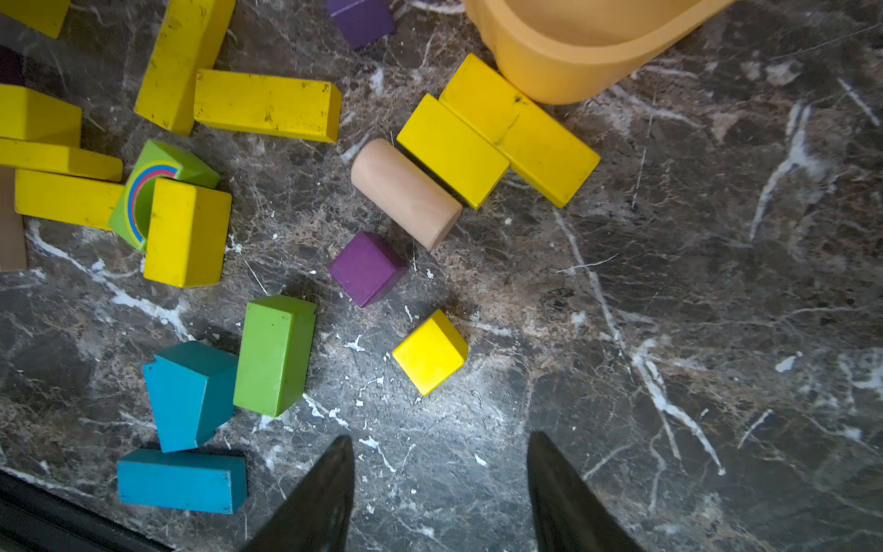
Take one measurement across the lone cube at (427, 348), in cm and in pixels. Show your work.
Actual size ≈ 3.0 cm
Edges: (414, 331), (450, 376)
Size in the image = √((450 − 414)² + (376 − 331)²) = 58 px
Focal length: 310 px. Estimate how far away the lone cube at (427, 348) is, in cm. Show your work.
Depth = focal length × actual size / size in the image = 310 × 3.0 / 58 = 16.0 cm
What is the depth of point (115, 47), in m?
0.22
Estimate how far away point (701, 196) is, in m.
0.17
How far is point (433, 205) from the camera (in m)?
0.16
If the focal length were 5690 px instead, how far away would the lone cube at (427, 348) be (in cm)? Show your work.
Depth = focal length × actual size / size in the image = 5690 × 3.0 / 58 = 294.3 cm
